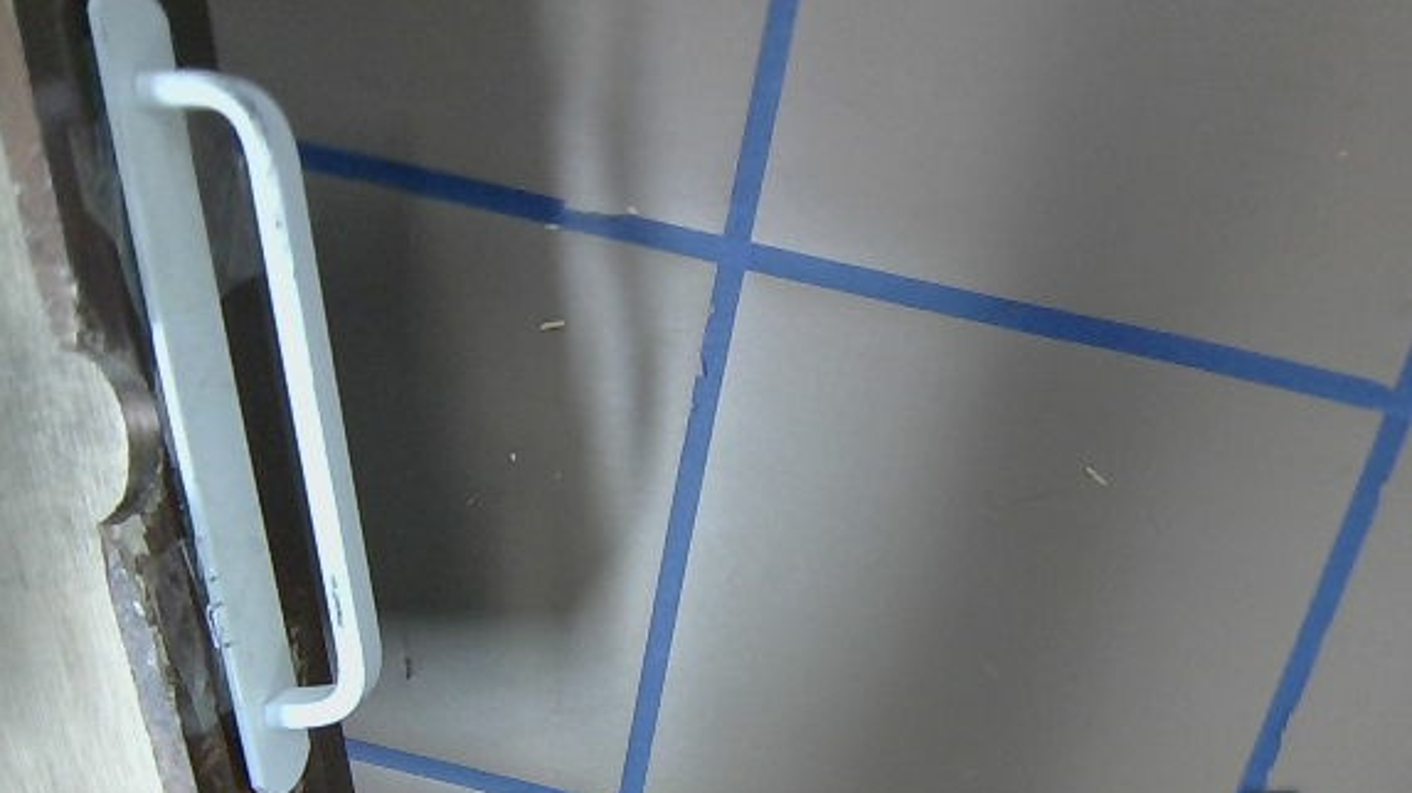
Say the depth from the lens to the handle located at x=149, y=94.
The handle located at x=149, y=94 sits about 26.0 cm away.

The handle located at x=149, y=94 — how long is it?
Somewhere around 16.2 cm.

